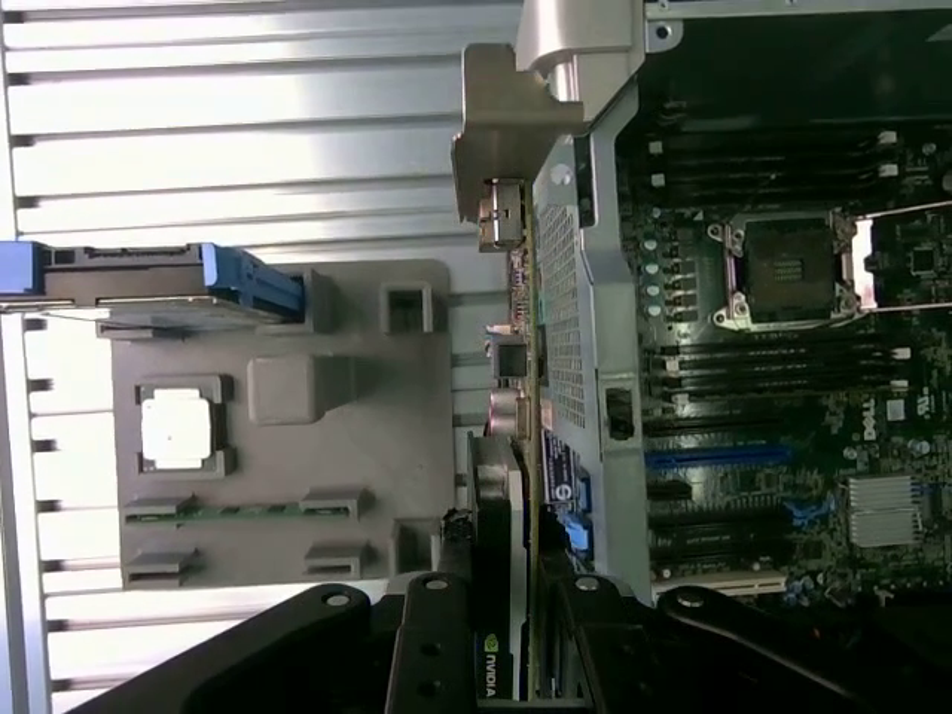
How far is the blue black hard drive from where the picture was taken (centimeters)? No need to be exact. The camera sees the blue black hard drive at a depth of 23 cm.
